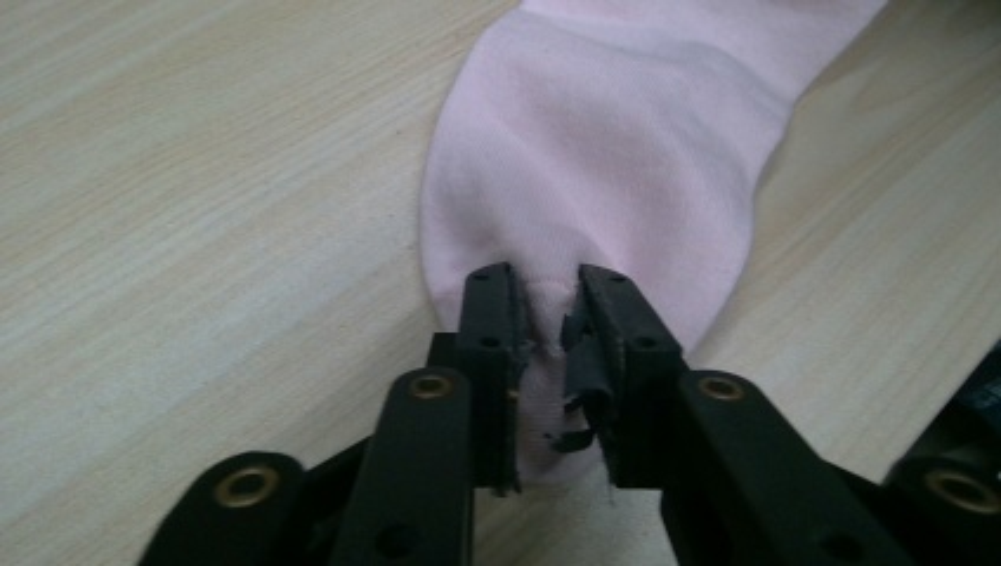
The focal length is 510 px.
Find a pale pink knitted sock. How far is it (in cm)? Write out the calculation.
Pixel: (619, 102)
Edge pixels: (446, 105), (743, 260)
Span in pixels = sqrt((743 - 446)^2 + (260 - 105)^2) = 335 px
True span: about 8.0 cm
Distance = focal length * true span / span in pixels = 510 * 8.0 / 335 = 12.2 cm
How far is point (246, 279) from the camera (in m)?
0.114
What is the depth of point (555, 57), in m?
0.119
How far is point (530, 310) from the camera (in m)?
0.096
